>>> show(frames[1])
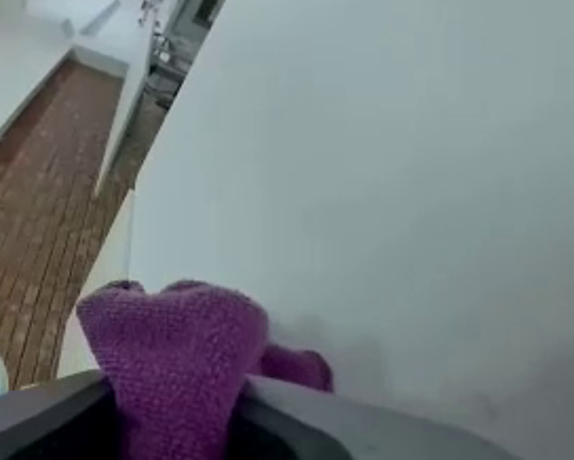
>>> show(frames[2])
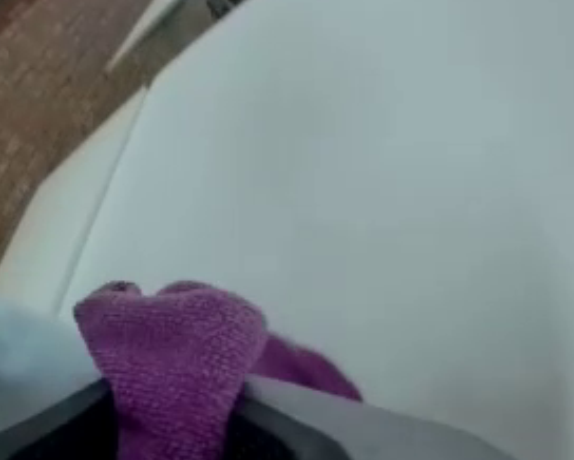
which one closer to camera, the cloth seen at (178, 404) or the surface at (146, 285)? the cloth seen at (178, 404)
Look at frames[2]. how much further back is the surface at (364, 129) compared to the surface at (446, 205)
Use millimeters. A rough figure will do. roughly 45 millimetres
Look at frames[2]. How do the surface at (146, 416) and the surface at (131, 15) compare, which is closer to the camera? the surface at (146, 416)
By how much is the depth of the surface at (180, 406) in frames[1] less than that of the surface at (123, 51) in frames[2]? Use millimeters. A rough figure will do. 944 millimetres
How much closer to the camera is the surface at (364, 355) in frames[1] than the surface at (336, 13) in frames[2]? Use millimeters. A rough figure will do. 125 millimetres
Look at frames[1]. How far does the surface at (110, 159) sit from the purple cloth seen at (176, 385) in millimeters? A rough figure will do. roughly 1232 millimetres
